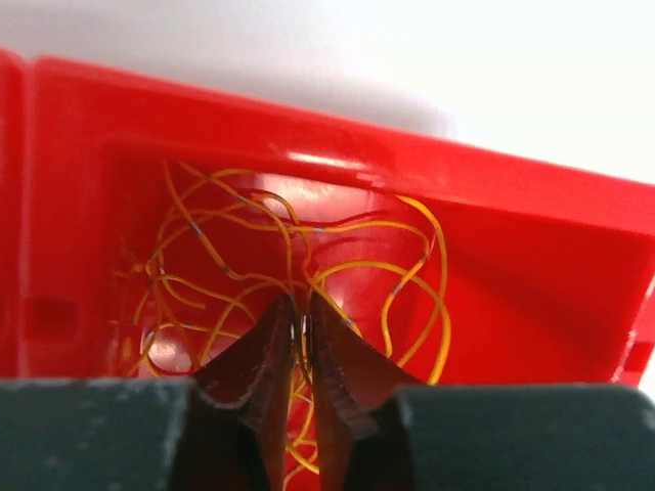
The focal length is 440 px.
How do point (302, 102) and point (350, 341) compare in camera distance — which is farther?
point (302, 102)

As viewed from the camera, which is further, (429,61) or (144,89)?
(429,61)

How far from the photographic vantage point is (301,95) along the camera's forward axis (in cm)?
13.8

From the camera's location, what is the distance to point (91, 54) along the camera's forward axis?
118 mm

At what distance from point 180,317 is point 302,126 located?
0.302ft

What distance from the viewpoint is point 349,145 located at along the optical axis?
0.065 m

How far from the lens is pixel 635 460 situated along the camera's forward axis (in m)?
0.030

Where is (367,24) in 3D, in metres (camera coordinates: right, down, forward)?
(0.012, -0.070, 0.138)

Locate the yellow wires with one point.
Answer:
[402, 287]

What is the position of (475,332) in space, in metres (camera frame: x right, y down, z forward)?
(0.042, 0.025, 0.128)

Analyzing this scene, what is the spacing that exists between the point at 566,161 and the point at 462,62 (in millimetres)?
60

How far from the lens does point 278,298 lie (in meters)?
0.136

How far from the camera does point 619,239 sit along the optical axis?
0.288 feet

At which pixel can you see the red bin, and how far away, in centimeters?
[524,205], 7.3 centimeters

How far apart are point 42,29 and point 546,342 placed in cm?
15.1

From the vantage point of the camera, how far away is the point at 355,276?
0.143m

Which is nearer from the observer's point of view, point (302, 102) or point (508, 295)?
point (508, 295)

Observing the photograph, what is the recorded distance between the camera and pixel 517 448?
31mm

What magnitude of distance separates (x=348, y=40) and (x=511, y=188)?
0.089 meters
